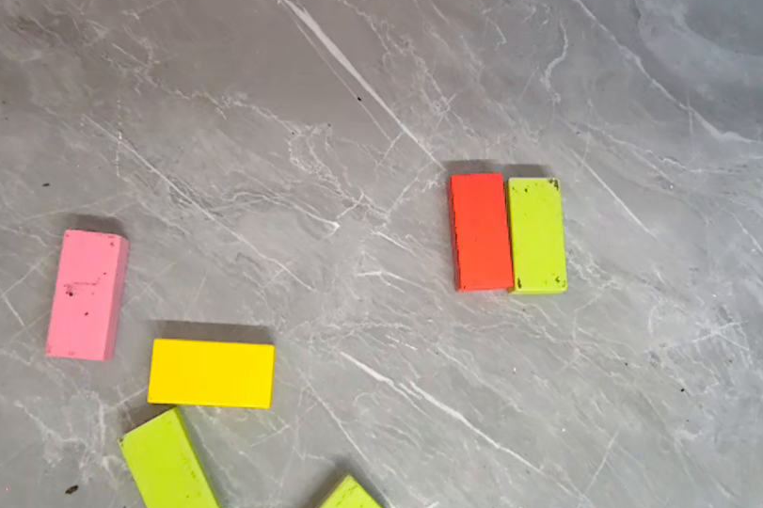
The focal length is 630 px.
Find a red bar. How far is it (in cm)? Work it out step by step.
Position in the image: (477, 191)
Opposite edges: (477, 174), (486, 290)
Span in the image = √((486 - 477)² + (290 - 174)²) = 116 px
Real span ≈ 6.0 cm
Depth = focal length × real span / span in the image = 630 × 6.0 / 116 = 32.6 cm
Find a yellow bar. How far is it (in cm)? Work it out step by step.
Position in the image: (220, 375)
Opposite edges: (151, 370), (272, 377)
Span in the image = √((272 - 151)² + (377 - 370)²) = 121 px
Real span ≈ 6.0 cm
Depth = focal length × real span / span in the image = 630 × 6.0 / 121 = 31.2 cm
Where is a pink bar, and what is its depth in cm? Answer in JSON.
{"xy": [94, 253], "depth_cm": 32.3}
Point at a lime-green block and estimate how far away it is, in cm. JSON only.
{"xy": [157, 446], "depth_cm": 31.3}
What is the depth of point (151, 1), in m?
0.363
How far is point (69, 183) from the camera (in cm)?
34.2
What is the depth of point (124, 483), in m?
0.322
